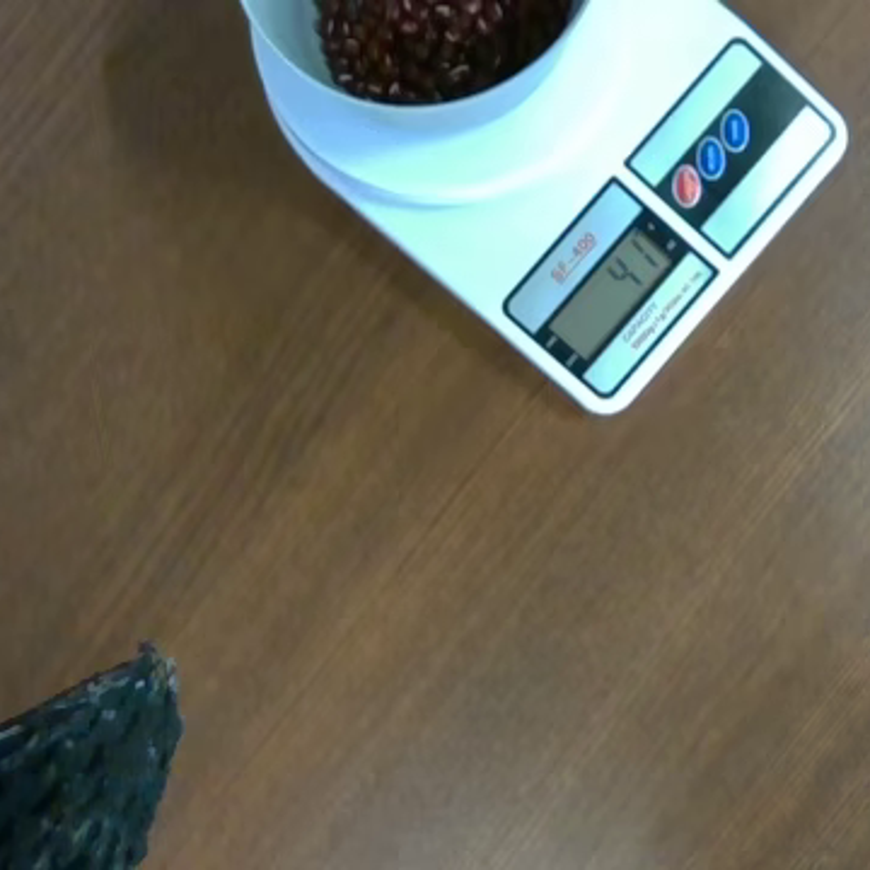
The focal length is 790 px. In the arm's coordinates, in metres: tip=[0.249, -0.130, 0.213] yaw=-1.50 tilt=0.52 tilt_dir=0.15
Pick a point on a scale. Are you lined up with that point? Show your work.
Scale: pixel (588, 209)
Going straight down, the gripper lands at: (577, 553)
Offset right in the picture ≈ 0.003 m
Offset up in the picture ≈ 0.133 m
Picture right, in the arm's axes = (cos(yaw), sin(yaw)) = (cos(-1.50), sin(-1.50)) = (0.071, -0.997)
Picture up, in the arm's axes = (-sin(yaw), cos(yaw)) = (0.997, 0.071)
Move = offset right × picture right + offset up × picture up = 0.003 × (0.071, -0.997) + 0.133 × (0.997, 0.071) = (0.133, 0.006) m
Goal = tip + move = (0.249, -0.130) + (0.133, 0.006) = (0.382, -0.124) m
Length of the move = √(0.133² + 0.006²) = 0.133 m
Lined up (within 0.02 m)? 0.133 ≥ 0.02, so no
